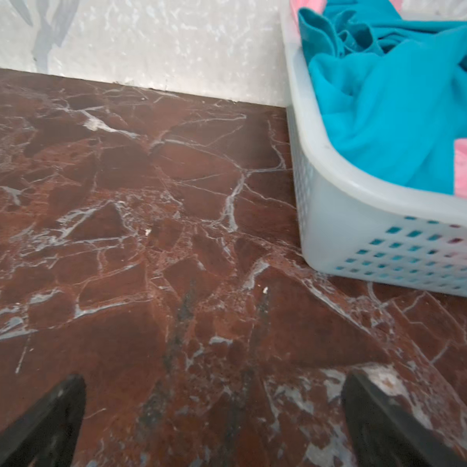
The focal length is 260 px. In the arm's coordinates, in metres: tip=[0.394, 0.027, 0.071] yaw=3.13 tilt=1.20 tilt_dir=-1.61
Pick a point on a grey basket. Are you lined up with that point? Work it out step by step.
Grey basket: pixel (373, 226)
Going straight down, the gripper lands at: (200, 417)
Error right in the picture ≈ 0.082 m
Error up in the picture ≈ 0.066 m
Picture right, in the arm's axes = (cos(yaw), sin(yaw)) = (cos(3.13), sin(3.13)) = (-1.000, 0.012)
Picture up, in the arm's axes = (-sin(yaw), cos(yaw)) = (-0.012, -1.000)
Move = error right × picture right + error up × picture up = 0.082 × (-1.000, 0.012) + 0.066 × (-0.012, -1.000) = (-0.083, -0.065) m
Goal = tip + move = (0.394, 0.027) + (-0.083, -0.065) = (0.311, -0.038) m
Length of the move = √((-0.083)² + (-0.065)²) = 0.105 m
Lined up (within 0.02 m)? 0.105 ≥ 0.02, so no
